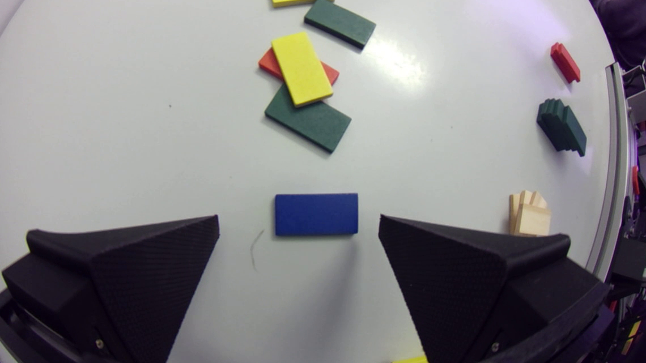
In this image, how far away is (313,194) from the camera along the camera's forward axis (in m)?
0.129

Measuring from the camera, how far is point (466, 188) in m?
0.143

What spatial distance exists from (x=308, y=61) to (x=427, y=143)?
0.082 metres

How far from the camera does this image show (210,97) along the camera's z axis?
0.426 ft

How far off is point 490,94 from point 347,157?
0.396 ft

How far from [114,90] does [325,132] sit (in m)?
0.144

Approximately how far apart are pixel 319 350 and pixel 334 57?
173 millimetres

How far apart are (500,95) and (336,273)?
169 mm

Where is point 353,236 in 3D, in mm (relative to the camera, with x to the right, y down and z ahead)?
(16, 29, 134)

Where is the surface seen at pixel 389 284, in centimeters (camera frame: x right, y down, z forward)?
(3.8, 5.8, 13.5)

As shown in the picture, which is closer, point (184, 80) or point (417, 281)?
point (417, 281)

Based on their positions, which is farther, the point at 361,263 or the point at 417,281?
the point at 361,263

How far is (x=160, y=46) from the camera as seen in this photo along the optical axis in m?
0.127

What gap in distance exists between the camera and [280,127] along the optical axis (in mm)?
133

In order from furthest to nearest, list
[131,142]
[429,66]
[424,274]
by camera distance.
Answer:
1. [429,66]
2. [131,142]
3. [424,274]

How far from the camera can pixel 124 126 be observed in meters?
0.122

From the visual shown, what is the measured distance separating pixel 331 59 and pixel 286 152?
0.061 m

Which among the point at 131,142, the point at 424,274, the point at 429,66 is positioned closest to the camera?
the point at 424,274

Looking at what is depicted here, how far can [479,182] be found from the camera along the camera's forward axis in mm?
145

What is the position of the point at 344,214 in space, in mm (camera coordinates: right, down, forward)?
(11, 17, 130)

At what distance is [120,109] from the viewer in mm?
122

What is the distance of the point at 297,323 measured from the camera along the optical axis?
128 millimetres
